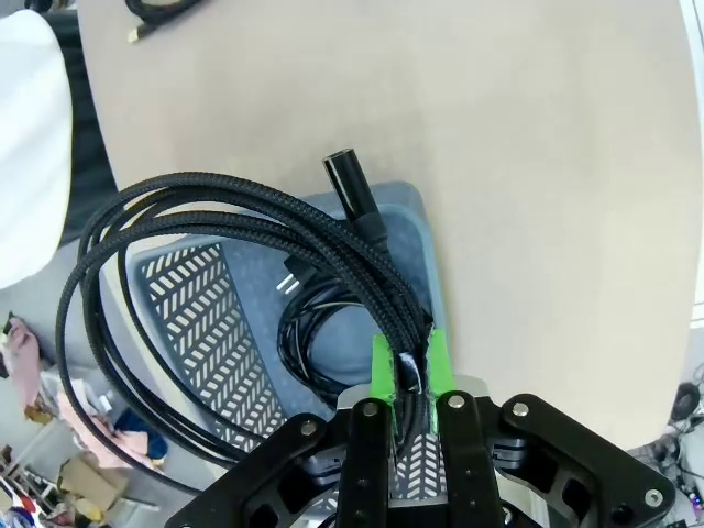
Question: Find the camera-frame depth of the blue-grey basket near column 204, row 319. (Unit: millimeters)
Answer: 348 mm

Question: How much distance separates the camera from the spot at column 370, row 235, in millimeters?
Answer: 135 mm

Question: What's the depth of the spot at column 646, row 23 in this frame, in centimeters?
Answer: 23 cm

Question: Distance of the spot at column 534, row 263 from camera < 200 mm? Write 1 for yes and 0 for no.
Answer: 0

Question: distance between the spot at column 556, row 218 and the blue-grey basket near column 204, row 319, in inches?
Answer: 13 in

